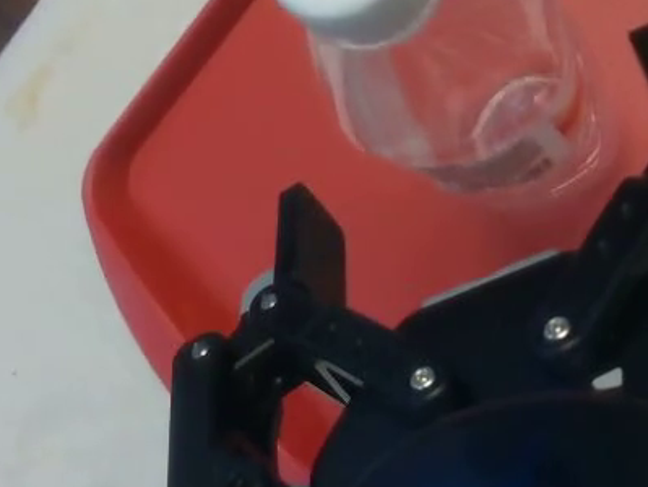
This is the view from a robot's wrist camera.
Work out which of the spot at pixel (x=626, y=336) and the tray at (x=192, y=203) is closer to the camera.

the spot at pixel (x=626, y=336)

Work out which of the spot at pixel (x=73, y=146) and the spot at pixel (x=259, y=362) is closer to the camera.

the spot at pixel (x=259, y=362)

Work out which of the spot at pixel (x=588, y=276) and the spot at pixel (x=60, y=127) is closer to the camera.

the spot at pixel (x=588, y=276)

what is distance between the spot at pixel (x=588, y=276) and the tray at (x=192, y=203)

roughly 13.0 in

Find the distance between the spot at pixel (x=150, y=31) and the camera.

roughly 18.8 in

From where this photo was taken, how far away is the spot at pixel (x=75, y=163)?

roughly 19.4 in

